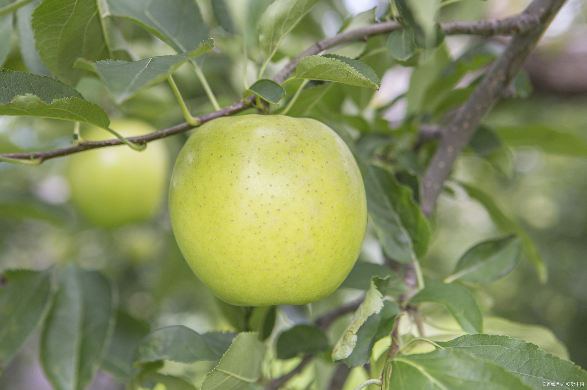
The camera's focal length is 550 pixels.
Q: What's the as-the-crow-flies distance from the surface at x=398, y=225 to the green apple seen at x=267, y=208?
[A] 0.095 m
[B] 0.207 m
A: A
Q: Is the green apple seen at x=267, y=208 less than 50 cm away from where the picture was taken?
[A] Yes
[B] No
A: A
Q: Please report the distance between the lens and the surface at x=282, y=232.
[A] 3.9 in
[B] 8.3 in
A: B
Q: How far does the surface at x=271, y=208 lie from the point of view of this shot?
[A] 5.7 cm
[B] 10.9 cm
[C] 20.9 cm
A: C
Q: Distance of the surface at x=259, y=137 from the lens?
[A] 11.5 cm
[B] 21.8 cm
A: B
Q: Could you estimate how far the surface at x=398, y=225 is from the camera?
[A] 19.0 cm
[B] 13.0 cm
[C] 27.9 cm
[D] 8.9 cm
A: C
